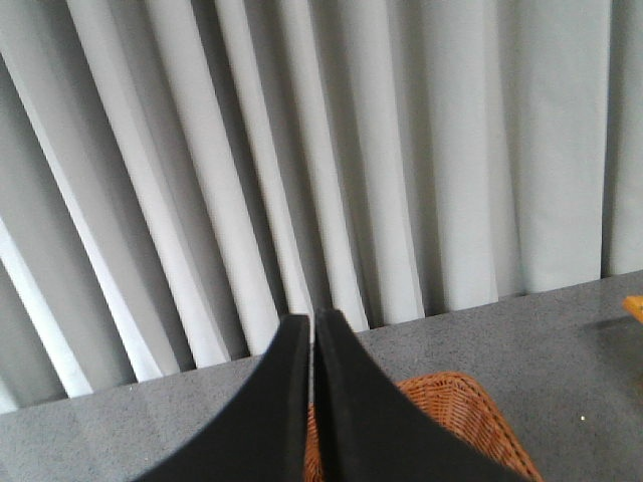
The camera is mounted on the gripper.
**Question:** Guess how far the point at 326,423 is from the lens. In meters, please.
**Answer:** Approximately 0.086 meters

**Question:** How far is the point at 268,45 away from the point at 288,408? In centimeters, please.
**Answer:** Approximately 64.2 centimeters

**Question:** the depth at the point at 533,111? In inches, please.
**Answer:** Approximately 27.2 inches

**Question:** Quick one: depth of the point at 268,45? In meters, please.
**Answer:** Approximately 0.657 meters

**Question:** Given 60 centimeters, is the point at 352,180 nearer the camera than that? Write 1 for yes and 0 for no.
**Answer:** 0

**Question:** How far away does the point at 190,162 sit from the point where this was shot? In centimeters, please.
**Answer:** Approximately 71.8 centimeters

